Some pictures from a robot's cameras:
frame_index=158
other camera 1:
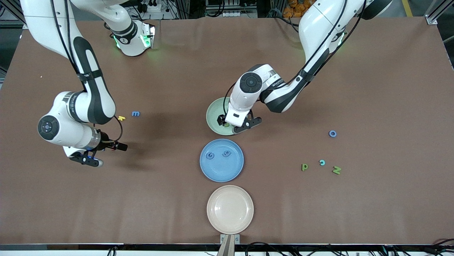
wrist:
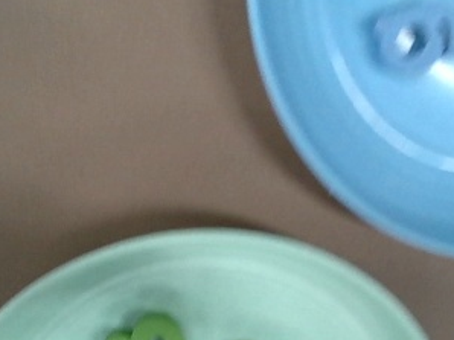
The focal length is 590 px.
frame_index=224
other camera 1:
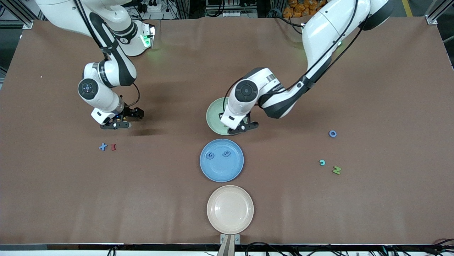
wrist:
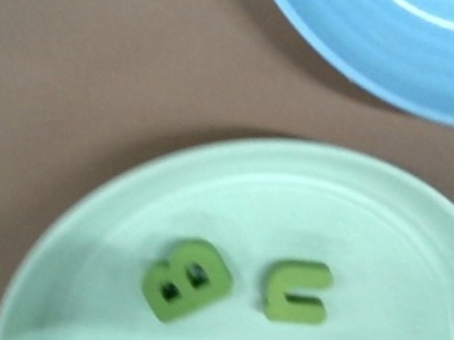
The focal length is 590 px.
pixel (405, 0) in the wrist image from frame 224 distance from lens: 19.6 centimetres
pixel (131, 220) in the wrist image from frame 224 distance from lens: 20.4 centimetres
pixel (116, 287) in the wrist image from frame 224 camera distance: 21.4 centimetres
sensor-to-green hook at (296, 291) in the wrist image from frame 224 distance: 22.2 centimetres
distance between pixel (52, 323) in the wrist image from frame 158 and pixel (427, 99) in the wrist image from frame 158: 15.4 centimetres
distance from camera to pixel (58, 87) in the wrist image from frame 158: 20.4 centimetres
